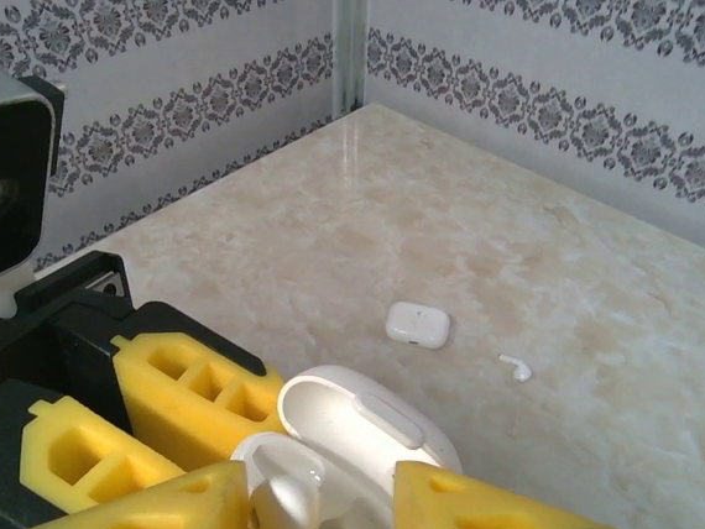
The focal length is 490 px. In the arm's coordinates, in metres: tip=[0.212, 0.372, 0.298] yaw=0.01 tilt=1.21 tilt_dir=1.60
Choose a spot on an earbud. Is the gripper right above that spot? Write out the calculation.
Earbud: pixel (283, 522)
Going straight down, the gripper lands at: (320, 488)
Offset right in the picture ≈ -0.007 m
Offset up in the picture ≈ -0.007 m
Picture right, in the arm's axes = (cos(yaw), sin(yaw)) = (cos(0.01), sin(0.01)) = (1.000, 0.010)
Picture up, in the arm's axes = (-sin(yaw), cos(yaw)) = (-0.010, 1.000)
Move = offset right × picture right + offset up × picture up = -0.007 × (1.000, 0.010) + (-0.007) × (-0.010, 1.000) = (-0.007, -0.007) m
Goal = tip + move = (0.212, 0.372) + (-0.007, -0.007) = (0.205, 0.365) m
Length of the move = √((-0.007)² + (-0.007)²) = 0.010 m
Lined up (within 0.02 m)? 0.010 < 0.02, so yes
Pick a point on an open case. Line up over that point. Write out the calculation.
Open case: pixel (348, 476)
Going straight down, the gripper lands at: (320, 488)
Offset right in the picture ≈ 0.005 m
Offset up in the picture ≈ 0.006 m
Picture right, in the arm's axes = (cos(yaw), sin(yaw)) = (cos(0.01), sin(0.01)) = (1.000, 0.010)
Picture up, in the arm's axes = (-sin(yaw), cos(yaw)) = (-0.010, 1.000)
Move = offset right × picture right + offset up × picture up = 0.005 × (1.000, 0.010) + 0.006 × (-0.010, 1.000) = (0.005, 0.006) m
Goal = tip + move = (0.212, 0.372) + (0.005, 0.006) = (0.217, 0.378) m
Length of the move = √(0.005² + 0.006²) = 0.008 m
Lined up to begin with (within 0.02 m)? 0.008 < 0.02, so yes
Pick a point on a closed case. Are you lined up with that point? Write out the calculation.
Closed case: pixel (417, 324)
Going straight down, the gripper lands at: (320, 488)
Offset right in the picture ≈ 0.081 m
Offset up in the picture ≈ 0.263 m
Picture right, in the arm's axes = (cos(yaw), sin(yaw)) = (cos(0.01), sin(0.01)) = (1.000, 0.010)
Picture up, in the arm's axes = (-sin(yaw), cos(yaw)) = (-0.010, 1.000)
Move = offset right × picture right + offset up × picture up = 0.081 × (1.000, 0.010) + 0.263 × (-0.010, 1.000) = (0.078, 0.264) m
Goal = tip + move = (0.212, 0.372) + (0.078, 0.264) = (0.290, 0.636) m
Length of the move = √(0.078² + 0.264²) = 0.275 m
Lined up (within 0.02 m)? 0.275 ≥ 0.02, so no
